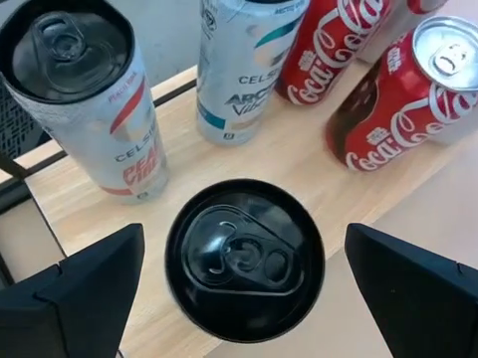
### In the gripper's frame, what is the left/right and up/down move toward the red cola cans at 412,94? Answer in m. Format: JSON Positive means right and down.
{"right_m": 0.110, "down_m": -0.039}

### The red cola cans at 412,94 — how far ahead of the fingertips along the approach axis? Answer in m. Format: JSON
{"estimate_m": 0.107}

